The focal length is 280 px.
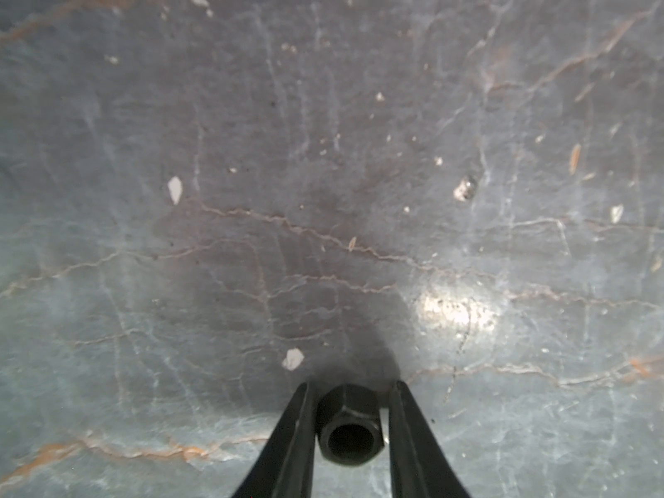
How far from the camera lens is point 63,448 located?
0.110 m

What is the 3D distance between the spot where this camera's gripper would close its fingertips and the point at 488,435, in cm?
5.6

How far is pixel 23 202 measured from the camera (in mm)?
83

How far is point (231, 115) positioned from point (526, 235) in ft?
0.289

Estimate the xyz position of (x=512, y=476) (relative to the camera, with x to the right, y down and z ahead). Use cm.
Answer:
(7.2, 8.4, 10.8)

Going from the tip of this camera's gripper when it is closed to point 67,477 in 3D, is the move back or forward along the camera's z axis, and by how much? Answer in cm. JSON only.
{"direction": "forward", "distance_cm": 1.9}

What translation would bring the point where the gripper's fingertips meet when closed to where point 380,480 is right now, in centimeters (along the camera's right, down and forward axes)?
(1.4, 3.6, 1.5)

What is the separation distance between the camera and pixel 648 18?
61 mm

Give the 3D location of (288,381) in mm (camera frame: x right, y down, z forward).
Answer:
(-14, 42, 97)

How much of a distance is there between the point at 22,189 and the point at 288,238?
0.073 metres

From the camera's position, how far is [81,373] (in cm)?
9.9

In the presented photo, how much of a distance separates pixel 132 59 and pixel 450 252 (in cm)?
9.6

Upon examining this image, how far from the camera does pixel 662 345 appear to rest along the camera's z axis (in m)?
0.088

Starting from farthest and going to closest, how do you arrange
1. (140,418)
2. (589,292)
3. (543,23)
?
1. (140,418)
2. (589,292)
3. (543,23)

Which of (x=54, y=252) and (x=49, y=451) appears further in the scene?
(x=49, y=451)

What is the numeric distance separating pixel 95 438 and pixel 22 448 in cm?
2.7

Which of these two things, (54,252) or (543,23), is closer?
(543,23)

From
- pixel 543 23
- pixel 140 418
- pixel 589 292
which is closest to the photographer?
pixel 543 23

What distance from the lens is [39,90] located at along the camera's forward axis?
0.073m

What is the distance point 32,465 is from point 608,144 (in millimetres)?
215

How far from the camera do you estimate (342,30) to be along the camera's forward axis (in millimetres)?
66

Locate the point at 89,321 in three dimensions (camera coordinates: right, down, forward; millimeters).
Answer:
(-75, 21, 93)

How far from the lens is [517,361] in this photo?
0.092 m

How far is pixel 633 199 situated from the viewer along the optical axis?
2.91 inches

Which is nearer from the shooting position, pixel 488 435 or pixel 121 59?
pixel 121 59

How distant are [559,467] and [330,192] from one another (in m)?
0.134

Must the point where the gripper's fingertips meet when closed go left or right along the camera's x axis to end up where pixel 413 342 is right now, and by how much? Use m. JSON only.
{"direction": "right", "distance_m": 0.021}
